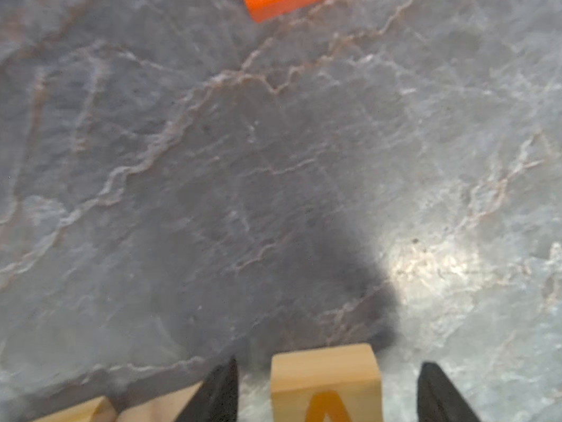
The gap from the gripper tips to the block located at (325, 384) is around 3mm.
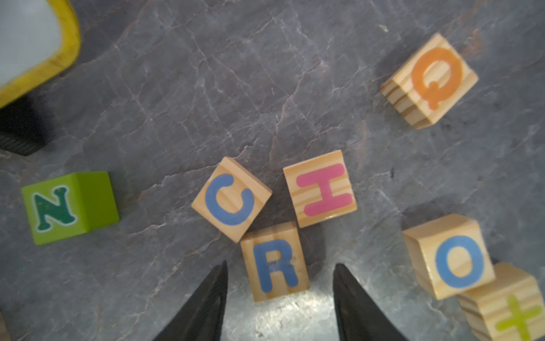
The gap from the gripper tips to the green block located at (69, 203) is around 106mm.
